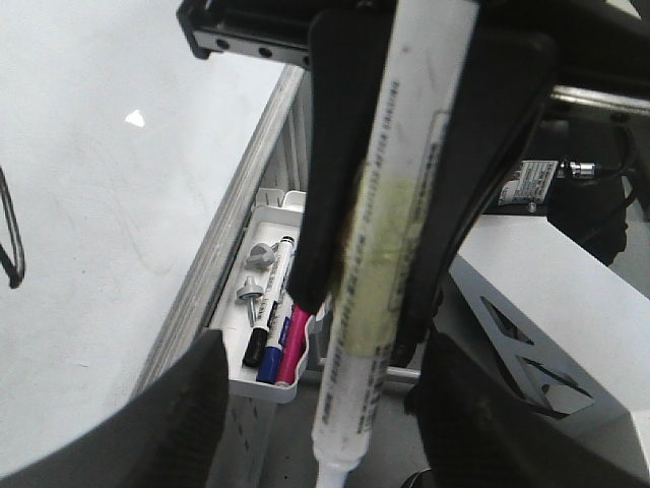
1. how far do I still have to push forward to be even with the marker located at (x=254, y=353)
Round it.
28 cm
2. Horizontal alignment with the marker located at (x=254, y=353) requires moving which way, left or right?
Left
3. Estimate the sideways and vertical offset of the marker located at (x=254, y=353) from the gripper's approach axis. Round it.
Left: 6 cm, down: 19 cm
